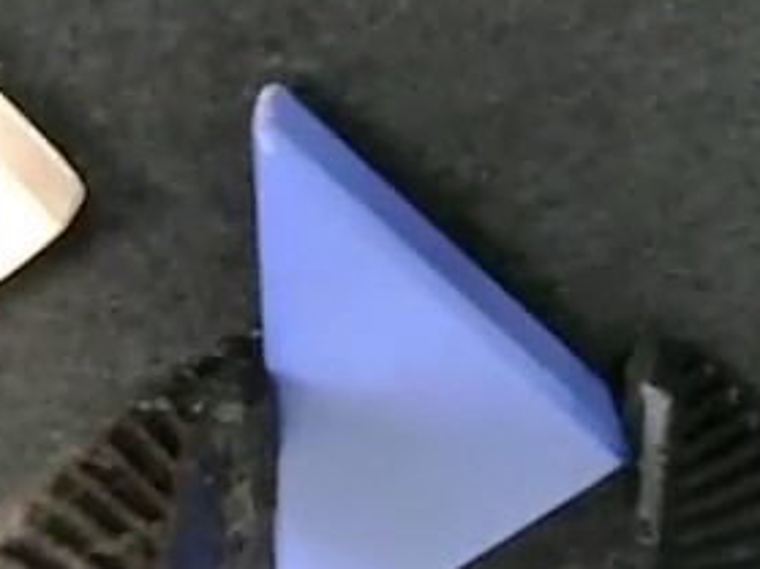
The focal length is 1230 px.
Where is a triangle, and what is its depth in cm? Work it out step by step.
Location: (439, 417)
Opposite edges: (273, 378), (580, 363)
Span in the image = sqrt((580 - 273)^2 + (378 - 363)^2) = 307 px
Physical span: about 3.0 cm
Distance from the camera = focal length * physical span / span in the image = 1230 * 3.0 / 307 = 12.0 cm
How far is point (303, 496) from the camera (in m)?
0.128
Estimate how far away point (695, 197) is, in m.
0.110
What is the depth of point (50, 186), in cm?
11.6
